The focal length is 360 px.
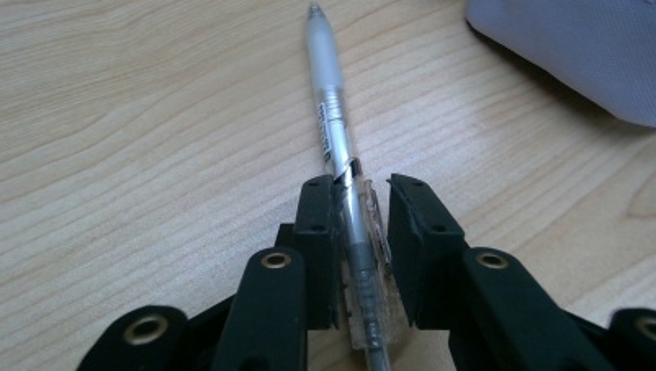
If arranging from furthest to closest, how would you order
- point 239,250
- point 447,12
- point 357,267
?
point 447,12
point 239,250
point 357,267

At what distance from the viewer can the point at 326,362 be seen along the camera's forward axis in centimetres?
8.8

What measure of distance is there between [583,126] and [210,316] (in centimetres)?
13.9

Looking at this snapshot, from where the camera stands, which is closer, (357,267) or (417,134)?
(357,267)

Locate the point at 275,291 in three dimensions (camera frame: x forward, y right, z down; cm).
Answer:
(6.1, -0.9, 1.8)

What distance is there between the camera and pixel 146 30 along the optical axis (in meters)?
0.159

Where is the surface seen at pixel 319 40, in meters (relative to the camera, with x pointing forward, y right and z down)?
(0.136, -0.003, -0.056)

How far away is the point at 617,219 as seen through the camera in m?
0.112

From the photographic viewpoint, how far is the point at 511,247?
10.9cm

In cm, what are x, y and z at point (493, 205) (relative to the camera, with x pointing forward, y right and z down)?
(11.5, 5.4, 0.6)

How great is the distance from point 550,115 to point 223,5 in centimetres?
14.8

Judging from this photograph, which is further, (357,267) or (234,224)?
(234,224)

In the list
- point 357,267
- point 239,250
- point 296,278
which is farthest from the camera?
point 239,250

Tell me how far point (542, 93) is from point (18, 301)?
7.54 inches

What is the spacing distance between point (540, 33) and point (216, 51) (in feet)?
0.412

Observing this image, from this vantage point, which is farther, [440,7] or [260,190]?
[440,7]

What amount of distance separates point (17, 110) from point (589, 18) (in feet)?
0.682

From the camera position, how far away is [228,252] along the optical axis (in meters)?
0.110

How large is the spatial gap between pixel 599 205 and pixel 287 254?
0.348ft

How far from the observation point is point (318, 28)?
14.2cm

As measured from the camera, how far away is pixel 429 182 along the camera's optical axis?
12.0 centimetres

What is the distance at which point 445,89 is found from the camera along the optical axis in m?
0.138

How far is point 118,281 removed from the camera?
107 mm
